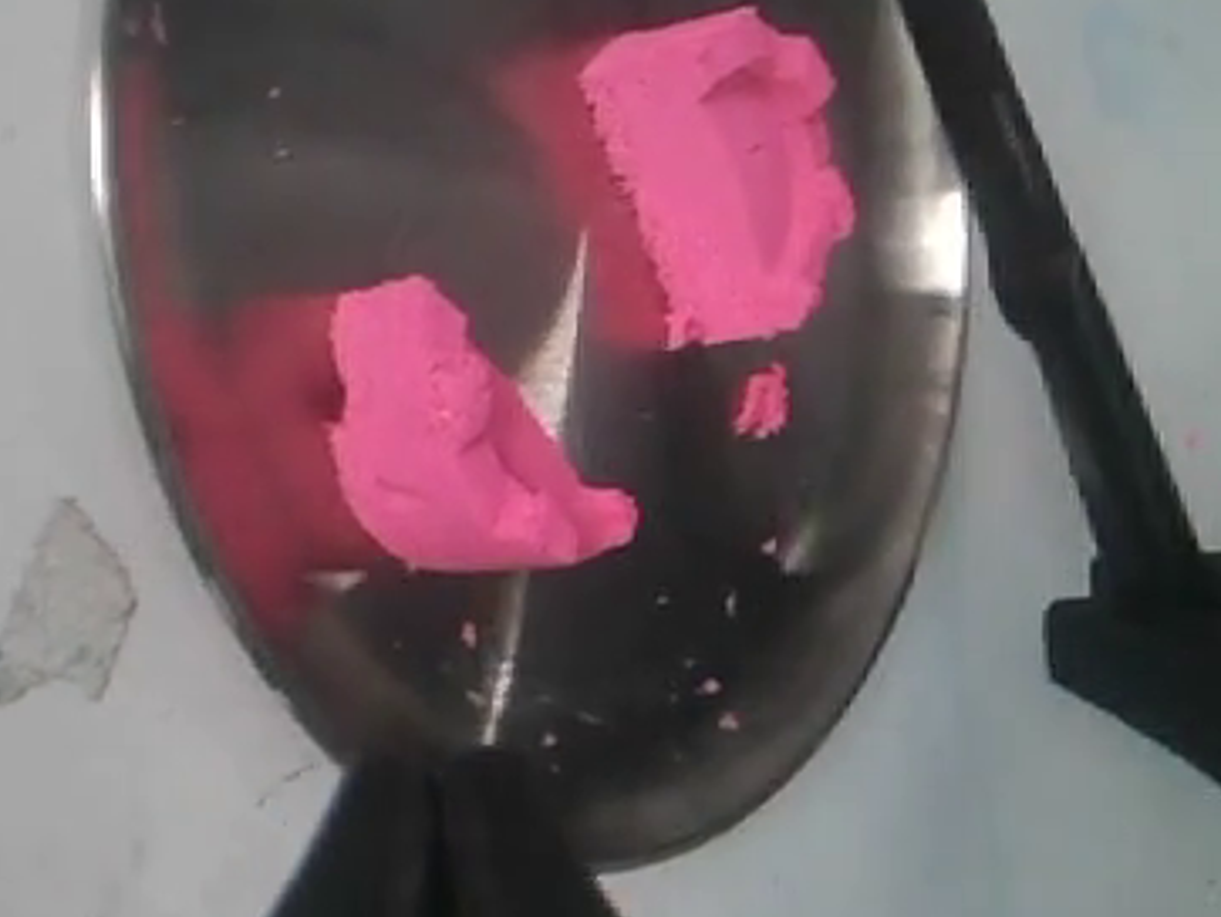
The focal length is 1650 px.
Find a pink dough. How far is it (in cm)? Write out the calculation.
Location: (446, 466)
Edge pixels: (332, 334), (544, 565)
Span in the image = √((544 - 332)² + (565 - 334)²) = 314 px
Physical span ≈ 5.4 cm
Distance = focal length · physical span / span in the image = 1650 · 5.4 / 314 = 28.4 cm
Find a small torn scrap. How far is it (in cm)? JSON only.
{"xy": [72, 605], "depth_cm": 25.3}
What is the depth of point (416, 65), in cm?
30.6
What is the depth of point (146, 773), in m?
0.260
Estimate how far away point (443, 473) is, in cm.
27.3
